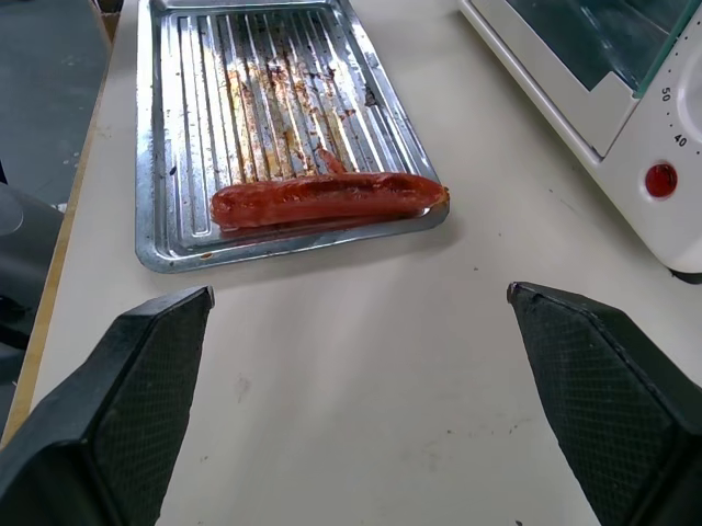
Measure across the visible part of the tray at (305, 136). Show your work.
Physical size: about 15.1 cm
Endpoints: (137, 136), (415, 136)
Size in the image = 415 - 137 = 278 px
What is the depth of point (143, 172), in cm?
21.1
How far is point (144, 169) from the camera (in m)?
0.213
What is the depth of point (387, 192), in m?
0.198
